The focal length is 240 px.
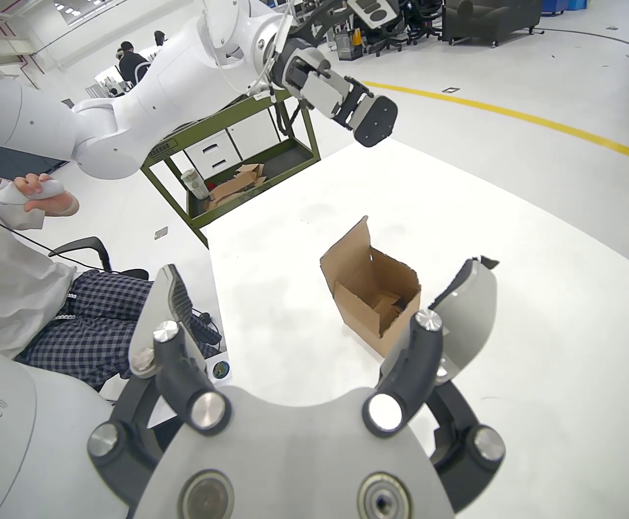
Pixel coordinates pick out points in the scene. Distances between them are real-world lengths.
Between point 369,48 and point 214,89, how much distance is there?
388.7 centimetres

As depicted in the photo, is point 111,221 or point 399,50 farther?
point 399,50

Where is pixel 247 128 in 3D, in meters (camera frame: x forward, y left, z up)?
(1.719, 0.439, 0.892)

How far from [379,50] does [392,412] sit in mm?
4095

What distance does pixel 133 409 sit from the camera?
6.8 cm

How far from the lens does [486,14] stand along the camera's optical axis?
1904mm

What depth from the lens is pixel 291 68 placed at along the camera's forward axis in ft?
0.806

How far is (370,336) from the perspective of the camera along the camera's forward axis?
12.06 inches

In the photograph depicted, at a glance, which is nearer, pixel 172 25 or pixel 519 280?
pixel 519 280

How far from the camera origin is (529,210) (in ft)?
1.268

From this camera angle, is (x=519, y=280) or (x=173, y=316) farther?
(x=519, y=280)

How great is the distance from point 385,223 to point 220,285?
0.377m

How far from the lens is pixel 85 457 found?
0.792 feet

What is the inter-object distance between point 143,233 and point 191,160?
786 mm

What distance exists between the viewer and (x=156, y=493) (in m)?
0.044

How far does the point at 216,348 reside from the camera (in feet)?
3.460

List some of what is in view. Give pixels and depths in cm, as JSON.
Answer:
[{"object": "carton", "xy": [373, 295], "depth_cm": 36.3}]

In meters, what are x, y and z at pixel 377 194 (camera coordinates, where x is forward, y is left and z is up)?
(0.536, -0.160, 0.126)
